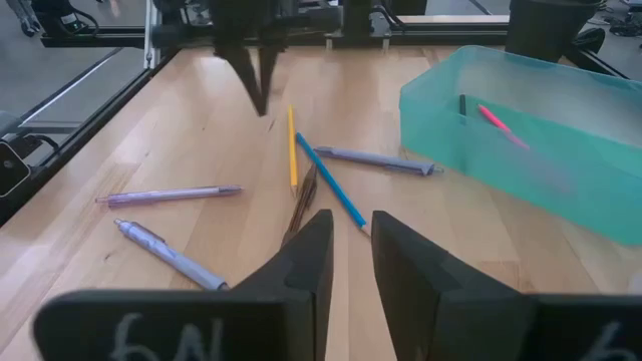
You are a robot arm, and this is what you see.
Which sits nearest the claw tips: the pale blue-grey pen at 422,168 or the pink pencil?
the pale blue-grey pen
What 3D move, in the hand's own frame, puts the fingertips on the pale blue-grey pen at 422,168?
right by 0.096 m, then down by 0.055 m, then forward by 0.230 m
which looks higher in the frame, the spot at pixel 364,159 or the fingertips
the spot at pixel 364,159
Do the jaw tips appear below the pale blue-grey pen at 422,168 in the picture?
yes
